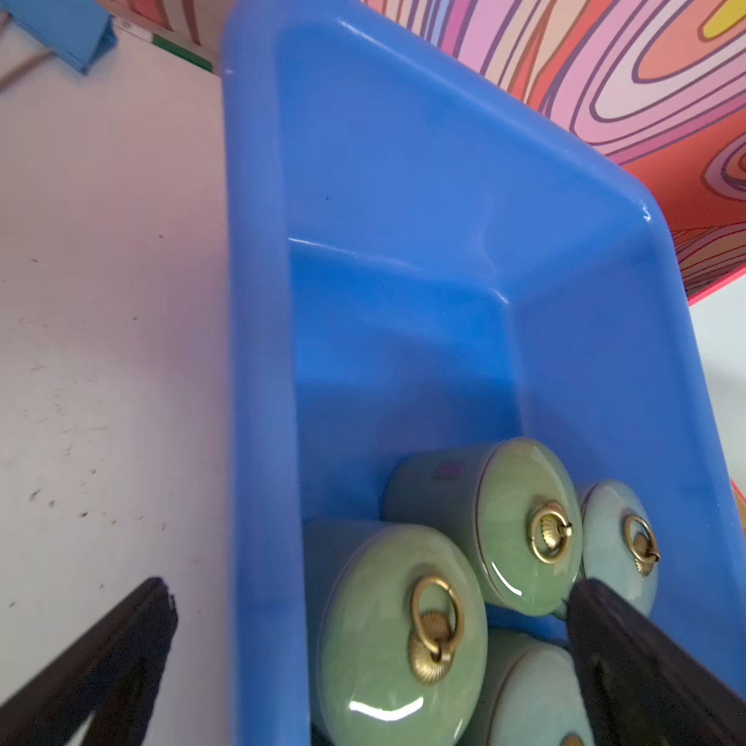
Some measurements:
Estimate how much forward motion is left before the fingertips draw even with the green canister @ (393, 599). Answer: 3.6cm ahead.
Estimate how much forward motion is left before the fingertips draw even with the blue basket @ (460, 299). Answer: 26.8cm ahead.
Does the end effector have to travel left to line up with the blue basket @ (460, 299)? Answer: no
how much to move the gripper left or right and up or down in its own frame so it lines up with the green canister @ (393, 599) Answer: You'd move 0.9cm to the right and 4.9cm down.
